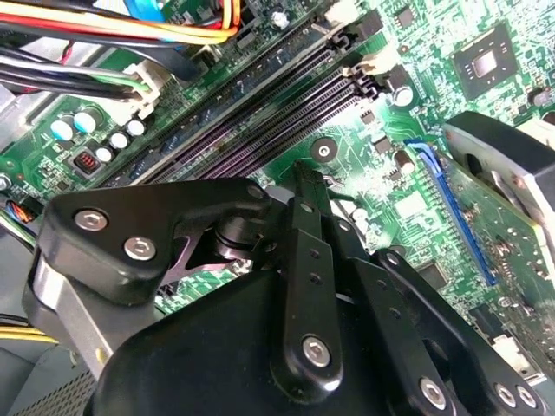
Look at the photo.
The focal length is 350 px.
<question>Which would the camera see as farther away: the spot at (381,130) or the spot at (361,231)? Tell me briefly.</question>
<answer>That's the spot at (361,231).</answer>
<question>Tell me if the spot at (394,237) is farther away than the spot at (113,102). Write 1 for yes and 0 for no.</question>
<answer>1</answer>
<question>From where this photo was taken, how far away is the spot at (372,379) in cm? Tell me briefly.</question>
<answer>About 7.3 centimeters from the camera.</answer>
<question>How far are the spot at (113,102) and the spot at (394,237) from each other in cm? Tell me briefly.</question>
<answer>Best guess: 14.3 centimeters.</answer>
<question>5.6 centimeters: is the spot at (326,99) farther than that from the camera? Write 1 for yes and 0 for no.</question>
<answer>1</answer>
